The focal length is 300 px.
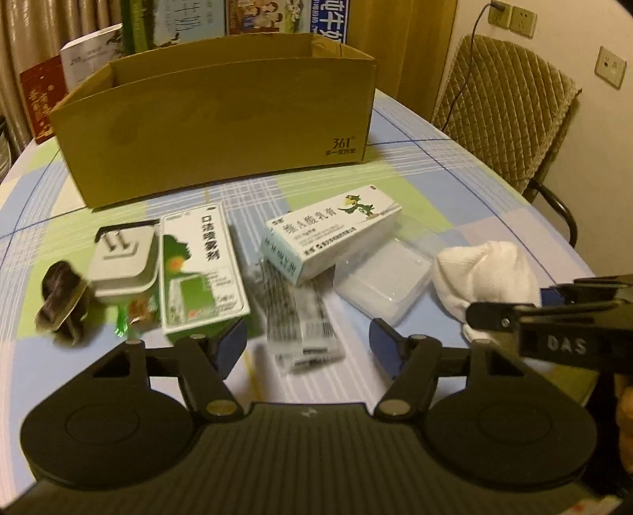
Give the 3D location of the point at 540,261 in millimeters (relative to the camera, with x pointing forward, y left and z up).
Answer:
(262, -262, -10)

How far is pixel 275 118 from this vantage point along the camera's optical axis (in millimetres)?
271

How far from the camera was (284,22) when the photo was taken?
0.50m

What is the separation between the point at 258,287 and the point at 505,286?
170mm

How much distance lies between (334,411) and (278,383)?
124 millimetres

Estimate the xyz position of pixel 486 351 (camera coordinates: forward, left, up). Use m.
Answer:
(0.078, -0.056, -0.032)

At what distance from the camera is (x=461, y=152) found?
1.319 feet

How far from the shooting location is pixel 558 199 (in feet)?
1.26

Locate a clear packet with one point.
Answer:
[297, 317]

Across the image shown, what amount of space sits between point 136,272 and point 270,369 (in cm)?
11.9

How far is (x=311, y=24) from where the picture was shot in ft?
1.70

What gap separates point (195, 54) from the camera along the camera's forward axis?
1.143 ft

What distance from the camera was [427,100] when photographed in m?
0.93

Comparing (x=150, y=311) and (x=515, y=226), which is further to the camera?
(x=515, y=226)

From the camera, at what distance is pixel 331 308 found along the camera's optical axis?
0.21 meters

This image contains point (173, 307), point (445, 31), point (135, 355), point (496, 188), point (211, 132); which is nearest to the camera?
point (135, 355)

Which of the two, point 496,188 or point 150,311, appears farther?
point 496,188

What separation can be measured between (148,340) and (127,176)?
18.0 cm
